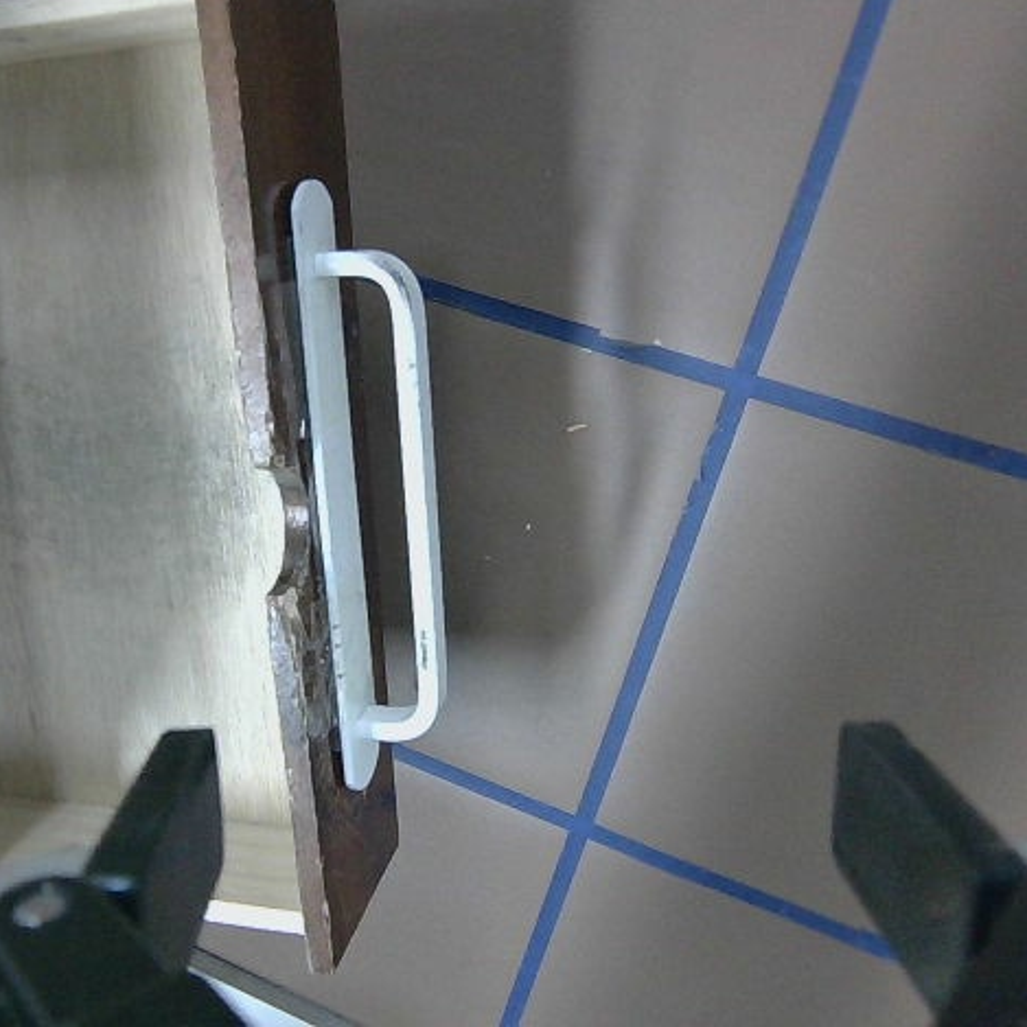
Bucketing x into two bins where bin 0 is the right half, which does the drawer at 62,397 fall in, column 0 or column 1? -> column 1
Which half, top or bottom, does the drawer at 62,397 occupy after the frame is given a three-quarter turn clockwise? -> bottom
